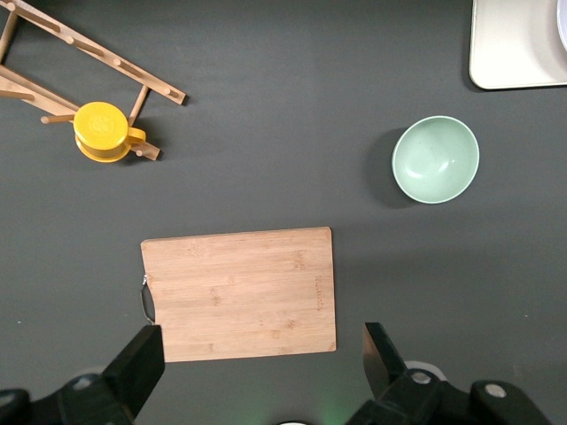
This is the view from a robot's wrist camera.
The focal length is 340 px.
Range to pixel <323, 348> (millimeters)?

641

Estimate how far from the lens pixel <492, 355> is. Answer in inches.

26.0

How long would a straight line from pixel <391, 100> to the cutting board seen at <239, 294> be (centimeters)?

41.9

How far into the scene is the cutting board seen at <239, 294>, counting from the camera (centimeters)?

61.4

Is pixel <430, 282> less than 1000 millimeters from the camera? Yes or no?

Yes.

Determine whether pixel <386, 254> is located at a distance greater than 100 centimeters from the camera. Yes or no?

No.

